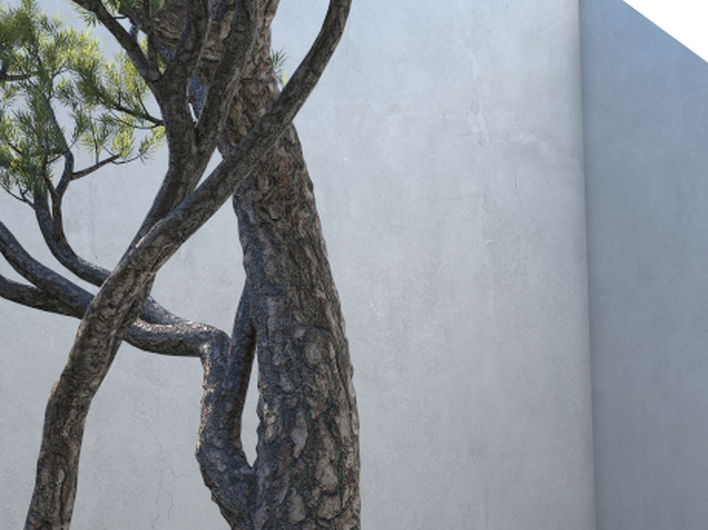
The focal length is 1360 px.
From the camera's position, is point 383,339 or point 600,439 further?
point 600,439

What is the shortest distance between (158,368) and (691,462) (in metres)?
2.18

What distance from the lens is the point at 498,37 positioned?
5.92 metres

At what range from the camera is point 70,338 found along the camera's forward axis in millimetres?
4745

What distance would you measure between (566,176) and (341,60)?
3.96 feet

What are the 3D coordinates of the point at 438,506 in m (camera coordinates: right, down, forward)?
(0.34, 0.98, 5.51)

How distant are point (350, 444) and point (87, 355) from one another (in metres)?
0.49

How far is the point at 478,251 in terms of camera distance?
18.9ft

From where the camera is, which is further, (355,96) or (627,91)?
(627,91)

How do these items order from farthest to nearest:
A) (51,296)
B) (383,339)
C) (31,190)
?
(383,339) > (31,190) > (51,296)

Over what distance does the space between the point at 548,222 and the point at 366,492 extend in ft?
4.84

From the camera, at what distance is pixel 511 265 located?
5.83 m

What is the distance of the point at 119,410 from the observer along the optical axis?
15.8ft

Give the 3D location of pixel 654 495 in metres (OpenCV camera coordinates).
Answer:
(1.24, 0.95, 5.64)

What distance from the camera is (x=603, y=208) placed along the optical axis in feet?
19.6

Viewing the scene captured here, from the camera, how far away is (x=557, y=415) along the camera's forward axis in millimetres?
5880

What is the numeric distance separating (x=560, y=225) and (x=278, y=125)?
477 cm

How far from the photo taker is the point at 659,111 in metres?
5.73

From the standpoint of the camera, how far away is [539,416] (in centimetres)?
583

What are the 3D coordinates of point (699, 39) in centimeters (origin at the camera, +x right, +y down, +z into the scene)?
(137, -89, 556)

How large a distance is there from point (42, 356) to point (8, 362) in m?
0.12

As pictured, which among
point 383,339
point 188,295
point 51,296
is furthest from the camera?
point 383,339
